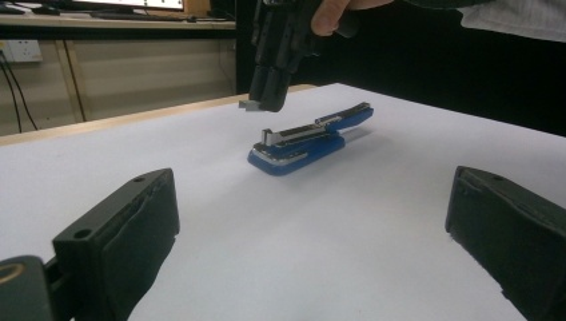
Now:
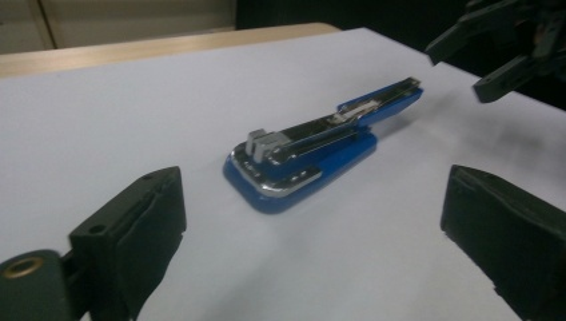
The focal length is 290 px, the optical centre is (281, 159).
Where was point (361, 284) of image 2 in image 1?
[335, 200]
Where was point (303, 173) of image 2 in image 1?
[296, 153]
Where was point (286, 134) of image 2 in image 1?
[282, 134]
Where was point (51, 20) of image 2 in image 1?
[86, 111]
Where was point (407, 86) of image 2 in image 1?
[362, 107]
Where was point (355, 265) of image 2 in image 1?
[331, 193]
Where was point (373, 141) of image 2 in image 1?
[341, 140]
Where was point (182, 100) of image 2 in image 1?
[215, 130]
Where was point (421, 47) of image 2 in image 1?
[387, 93]
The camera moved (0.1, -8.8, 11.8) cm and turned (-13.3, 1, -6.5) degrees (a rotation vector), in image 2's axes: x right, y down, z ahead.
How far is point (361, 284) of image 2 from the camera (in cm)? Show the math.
Same point in image 1: (335, 200)
Lens distortion: small
With the camera's turn undone = (335, 200) rotated by (13.3, -1, 6.5) degrees = (328, 138)
Disparity in y = 138 − 284 = -146 px
Pixels from centre = 138 − 159 = -21 px
Depth = (focal length × move down − pixels from centre × move ahead) ÷ disparity = (290 × (-8.8) − (-21) × 11.8) ÷ (-146) = (-2552 − (-247.8)) ÷ (-146) = -2304.2 ÷ (-146) = 15.8 cm
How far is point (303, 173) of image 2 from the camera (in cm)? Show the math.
Same point in image 1: (296, 153)
Lens distortion: small
With the camera's turn undone = (296, 153) rotated by (13.3, -1, 6.5) degrees = (296, 86)
Disparity in y = 86 − 173 = -87 px
Pixels from centre = 86 − 159 = -73 px
Depth = (focal length × move down − pixels from centre × move ahead) ÷ disparity = (290 × (-8.8) − (-73) × 11.8) ÷ (-87) = (-2552 − (-861.4)) ÷ (-87) = -1690.6 ÷ (-87) = 19.4 cm
